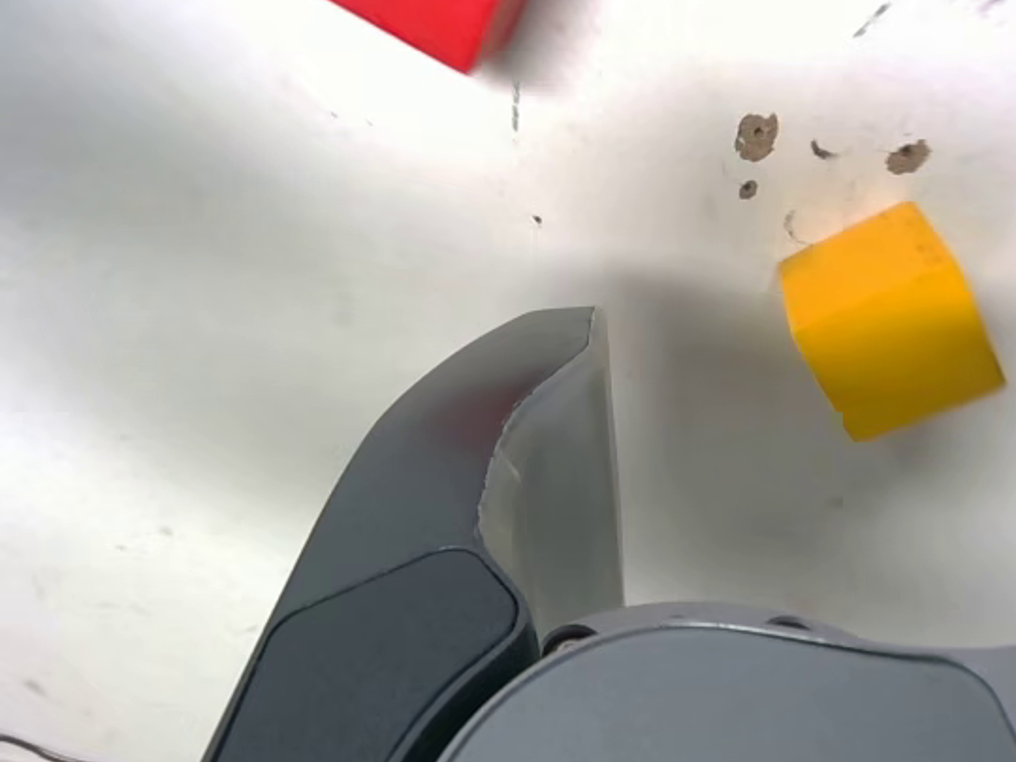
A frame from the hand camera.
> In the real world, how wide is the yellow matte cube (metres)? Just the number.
0.039
